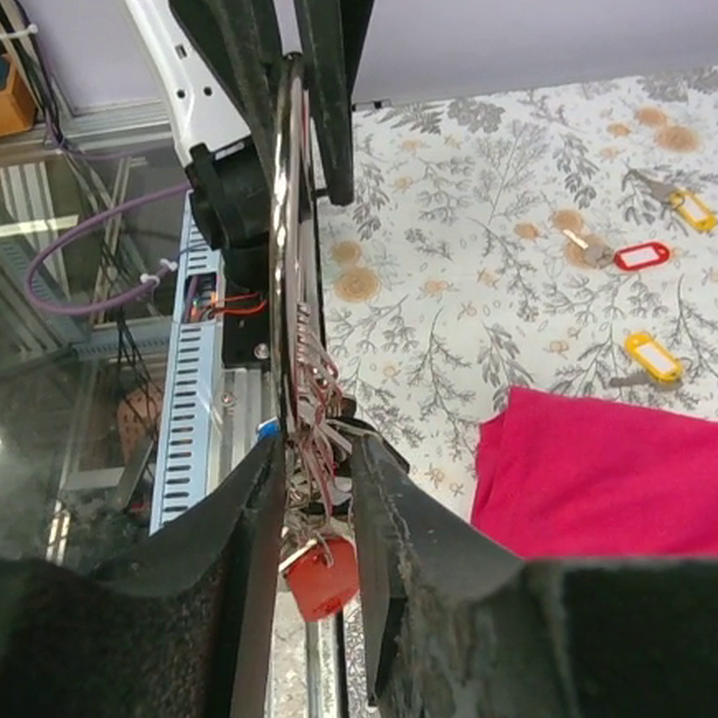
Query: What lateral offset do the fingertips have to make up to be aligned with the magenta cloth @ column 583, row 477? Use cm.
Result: 17.1 cm right.
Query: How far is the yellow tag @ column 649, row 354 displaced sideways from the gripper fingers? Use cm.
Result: 24.9 cm right.
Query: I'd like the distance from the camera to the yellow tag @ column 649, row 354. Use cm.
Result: 49.1 cm.
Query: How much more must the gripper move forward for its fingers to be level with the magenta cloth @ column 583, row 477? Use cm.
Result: 13.4 cm.
